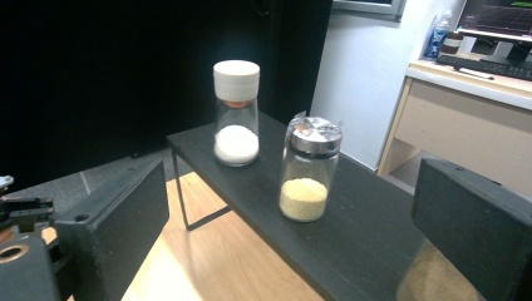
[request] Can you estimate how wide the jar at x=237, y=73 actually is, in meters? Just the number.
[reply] 0.052
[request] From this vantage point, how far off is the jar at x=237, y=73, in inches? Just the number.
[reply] 12.4
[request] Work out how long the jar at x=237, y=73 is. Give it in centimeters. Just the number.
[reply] 13.9
